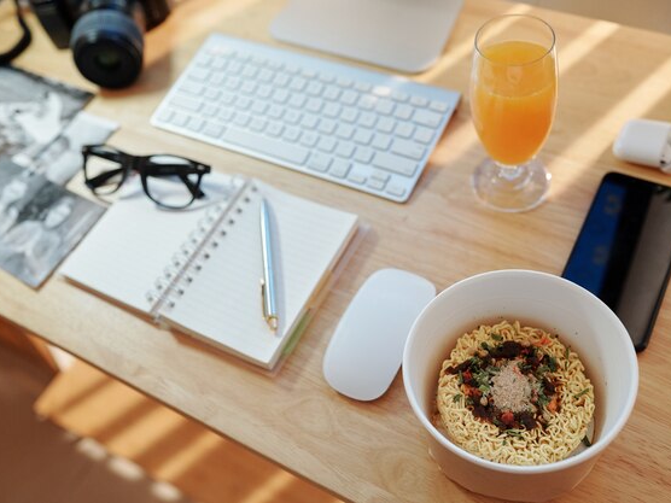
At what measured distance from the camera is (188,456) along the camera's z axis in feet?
4.16

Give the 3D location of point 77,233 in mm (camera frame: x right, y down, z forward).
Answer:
(-307, -22, 852)

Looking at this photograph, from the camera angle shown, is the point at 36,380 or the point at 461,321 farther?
the point at 36,380

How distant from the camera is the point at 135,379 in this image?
2.37 feet

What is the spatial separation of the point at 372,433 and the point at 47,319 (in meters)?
0.39

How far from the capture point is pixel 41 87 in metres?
1.02

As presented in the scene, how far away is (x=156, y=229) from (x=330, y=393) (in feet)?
0.97

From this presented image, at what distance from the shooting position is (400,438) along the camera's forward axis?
642 millimetres

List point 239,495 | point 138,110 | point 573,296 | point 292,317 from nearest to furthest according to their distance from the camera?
1. point 573,296
2. point 292,317
3. point 138,110
4. point 239,495

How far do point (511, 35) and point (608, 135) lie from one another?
0.62 feet

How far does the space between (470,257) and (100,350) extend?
1.31 feet

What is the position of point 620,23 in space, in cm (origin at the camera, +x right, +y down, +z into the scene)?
(34, -27, 84)

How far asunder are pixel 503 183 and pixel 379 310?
22cm

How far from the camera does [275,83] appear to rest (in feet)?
3.06

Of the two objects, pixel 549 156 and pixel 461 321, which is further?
pixel 549 156

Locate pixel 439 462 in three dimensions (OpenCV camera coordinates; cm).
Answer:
(9, 17, 59)

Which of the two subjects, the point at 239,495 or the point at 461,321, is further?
the point at 239,495

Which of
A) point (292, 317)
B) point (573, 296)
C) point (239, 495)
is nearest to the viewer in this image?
point (573, 296)

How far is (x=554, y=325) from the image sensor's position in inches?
23.7

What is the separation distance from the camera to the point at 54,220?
0.87 meters

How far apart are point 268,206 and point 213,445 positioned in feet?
2.09

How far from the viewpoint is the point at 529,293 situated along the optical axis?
59 cm

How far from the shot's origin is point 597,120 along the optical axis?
82 centimetres
